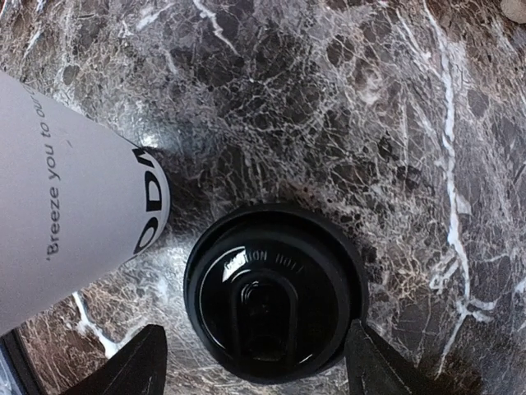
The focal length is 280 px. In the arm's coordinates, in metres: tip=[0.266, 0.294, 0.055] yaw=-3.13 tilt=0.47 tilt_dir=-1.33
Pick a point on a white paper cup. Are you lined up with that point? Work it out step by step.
White paper cup: pixel (85, 197)
Where the gripper would land: (261, 321)
Error right in the image ≈ -0.042 m
Error up in the image ≈ 0.052 m
Image right, in the arm's axes = (cos(yaw), sin(yaw)) = (cos(-3.13), sin(-3.13)) = (-1.000, -0.012)
Image up, in the arm's axes = (-sin(yaw), cos(yaw)) = (0.012, -1.000)
Move = error right × image right + error up × image up = -0.042 × (-1.000, -0.012) + 0.052 × (0.012, -1.000) = (0.043, -0.051) m
Target = tip + move = (0.266, 0.294) + (0.043, -0.051) = (0.309, 0.243) m
Distance to move = √(0.043² + (-0.051)²) = 0.067 m
Lined up (within 0.02 m)? 0.067 ≥ 0.02, so no
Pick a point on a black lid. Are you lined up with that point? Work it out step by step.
Black lid: pixel (276, 291)
Where the gripper would land: (261, 321)
Error right in the image ≈ 0.007 m
Error up in the image ≈ 0.014 m
Image right, in the arm's axes = (cos(yaw), sin(yaw)) = (cos(-3.13), sin(-3.13)) = (-1.000, -0.012)
Image up, in the arm's axes = (-sin(yaw), cos(yaw)) = (0.012, -1.000)
Move = error right × image right + error up × image up = 0.007 × (-1.000, -0.012) + 0.014 × (0.012, -1.000) = (-0.007, -0.014) m
Target = tip + move = (0.266, 0.294) + (-0.007, -0.014) = (0.259, 0.280) m
Distance to move = √((-0.007)² + (-0.014)²) = 0.016 m
Lined up (within 0.02 m)? 0.016 < 0.02, so yes
